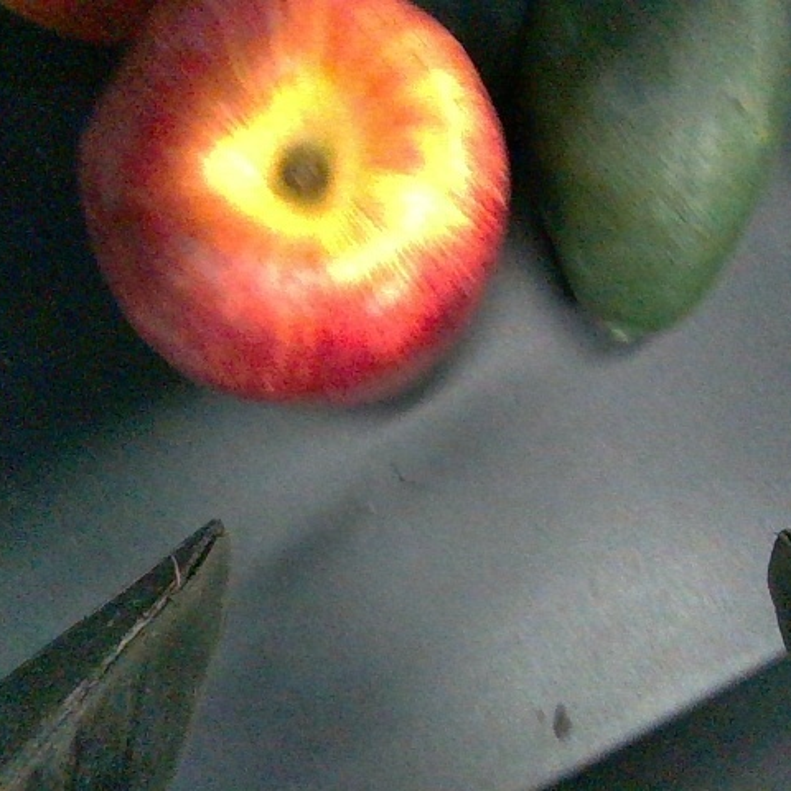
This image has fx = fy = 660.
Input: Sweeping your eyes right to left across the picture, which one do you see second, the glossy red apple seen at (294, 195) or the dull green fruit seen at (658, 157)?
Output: the glossy red apple
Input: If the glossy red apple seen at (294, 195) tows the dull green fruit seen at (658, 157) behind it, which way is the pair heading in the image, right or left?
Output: left
